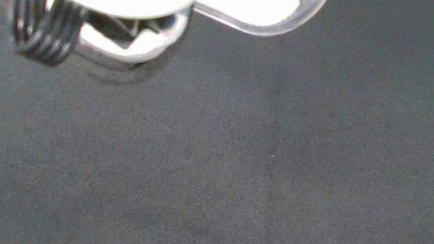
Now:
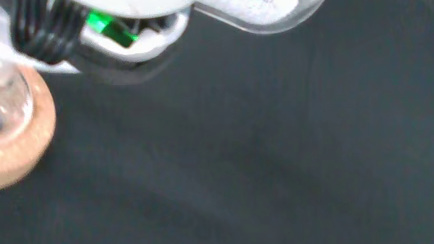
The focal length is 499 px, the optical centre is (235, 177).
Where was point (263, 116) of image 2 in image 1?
[181, 224]
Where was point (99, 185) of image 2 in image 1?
out of view
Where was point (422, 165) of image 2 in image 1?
out of view
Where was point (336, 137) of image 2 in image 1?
[349, 215]
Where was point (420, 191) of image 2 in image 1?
out of view
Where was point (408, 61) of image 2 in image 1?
out of view
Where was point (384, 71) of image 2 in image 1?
[426, 73]
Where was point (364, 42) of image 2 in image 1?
[377, 42]
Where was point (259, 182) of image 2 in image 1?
out of view
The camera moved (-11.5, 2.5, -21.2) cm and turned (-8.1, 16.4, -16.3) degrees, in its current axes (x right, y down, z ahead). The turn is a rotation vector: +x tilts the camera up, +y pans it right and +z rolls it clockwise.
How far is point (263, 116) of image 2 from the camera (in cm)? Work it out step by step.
Same point in image 1: (181, 224)
Lens distortion: small
With the camera's turn undone = (181, 224) rotated by (8.1, -16.4, 16.3) degrees = (28, 115)
Parallax in x = 28 - 263 = -235 px
Pixels from centre = 28 - 235 = -207 px
Depth = (focal length * move right - pixels from centre * move ahead) / parallax = (499 * (-11.5) - (-207) * (-21.2)) / (-235) = (-5738.5 - 4388.4) / (-235) = -10126.9 / (-235) = 43.1 cm
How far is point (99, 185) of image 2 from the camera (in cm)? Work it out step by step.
Same point in image 1: out of view, so can't triangulate
Estimated depth: about 32.6 cm
